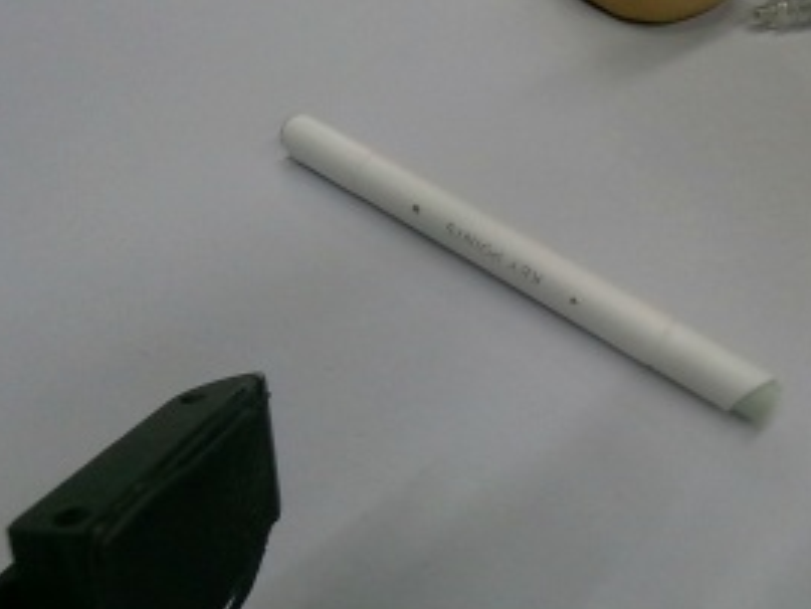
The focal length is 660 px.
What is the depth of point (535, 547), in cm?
13.1
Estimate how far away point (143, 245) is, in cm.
16.1
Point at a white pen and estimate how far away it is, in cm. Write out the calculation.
Pixel: (529, 269)
Edges: (284, 122), (773, 408)
Size in pixels = √((773 − 284)² + (408 − 122)²) = 566 px
Physical size ≈ 14.6 cm
Depth = focal length × physical size / size in pixels = 660 × 14.6 / 566 = 17.0 cm
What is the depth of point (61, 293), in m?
0.15
